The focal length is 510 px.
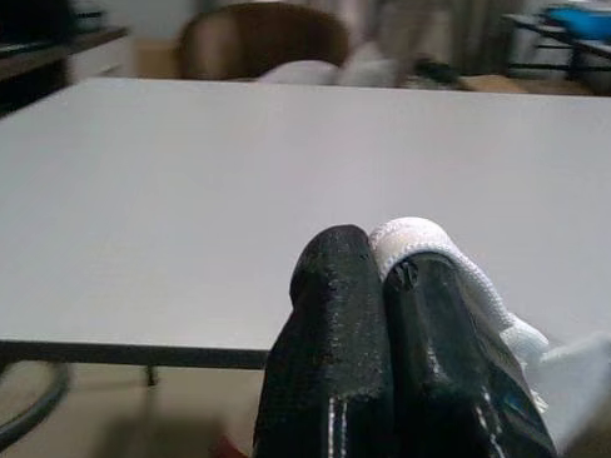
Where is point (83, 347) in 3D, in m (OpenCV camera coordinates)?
(-0.126, 0.067, 0.297)

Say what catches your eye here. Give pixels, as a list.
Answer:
- white cloth [480, 300]

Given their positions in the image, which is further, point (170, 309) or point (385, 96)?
point (385, 96)

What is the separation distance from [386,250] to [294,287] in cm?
1.6

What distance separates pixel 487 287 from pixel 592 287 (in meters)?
0.294

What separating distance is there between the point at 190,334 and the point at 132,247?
112 mm

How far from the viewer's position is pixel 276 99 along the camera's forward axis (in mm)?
822

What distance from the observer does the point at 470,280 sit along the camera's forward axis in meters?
0.087

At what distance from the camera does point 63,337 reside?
300 mm

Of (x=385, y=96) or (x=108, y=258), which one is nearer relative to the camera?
(x=108, y=258)

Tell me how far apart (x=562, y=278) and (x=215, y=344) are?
23.8cm

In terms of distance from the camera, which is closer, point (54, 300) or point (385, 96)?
point (54, 300)

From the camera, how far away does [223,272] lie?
354mm

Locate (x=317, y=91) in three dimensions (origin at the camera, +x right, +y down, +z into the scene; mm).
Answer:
(20, -230, 853)

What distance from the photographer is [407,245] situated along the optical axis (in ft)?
0.278

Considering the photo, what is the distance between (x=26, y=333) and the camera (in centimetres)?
30.3

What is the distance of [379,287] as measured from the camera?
7.7cm

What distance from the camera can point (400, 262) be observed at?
0.266 ft
